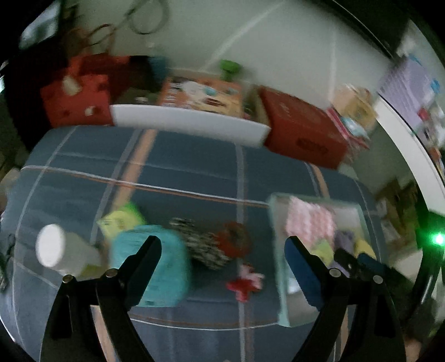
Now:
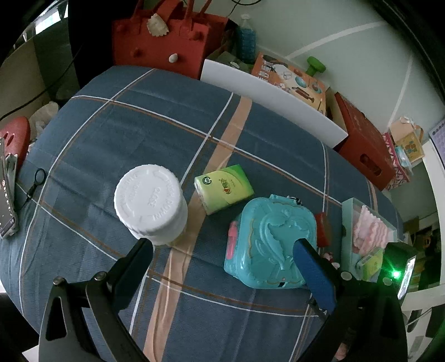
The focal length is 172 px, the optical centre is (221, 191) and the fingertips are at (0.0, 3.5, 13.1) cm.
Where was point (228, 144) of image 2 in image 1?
[129, 183]
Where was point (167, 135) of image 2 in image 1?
[82, 190]
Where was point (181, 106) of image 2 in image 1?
[92, 159]
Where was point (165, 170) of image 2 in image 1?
[57, 225]
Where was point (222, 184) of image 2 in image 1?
[117, 223]
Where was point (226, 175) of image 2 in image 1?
[120, 214]
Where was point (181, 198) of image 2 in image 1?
[68, 243]
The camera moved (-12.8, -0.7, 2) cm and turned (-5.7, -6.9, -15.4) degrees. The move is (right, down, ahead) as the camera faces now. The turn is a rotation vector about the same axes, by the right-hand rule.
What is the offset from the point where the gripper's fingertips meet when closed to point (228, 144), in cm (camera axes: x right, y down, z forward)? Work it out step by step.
Match in image 1: (129, 183)
Lens distortion: too large to triangulate
Depth ≈ 26.3 cm
Right of the camera ≈ 1.1 cm
Down from the camera ≈ -7.4 cm
Offset = (right, down, depth) - fingertips = (1.1, -7.4, 26.3) - (0.0, 3.5, 13.1) = (1.1, -10.9, 13.2) cm
Is that point where the fingertips would close? no
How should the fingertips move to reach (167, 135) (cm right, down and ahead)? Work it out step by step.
Match in image 1: (82, 190)
Lens distortion: too large to triangulate
Depth ≈ 23.8 cm
Right of the camera ≈ -8.2 cm
Down from the camera ≈ -8.3 cm
Offset = (right, down, depth) - fingertips = (-8.2, -8.3, 23.8) - (0.0, 3.5, 13.1) = (-8.2, -11.8, 10.7) cm
Is that point where the fingertips would close? no
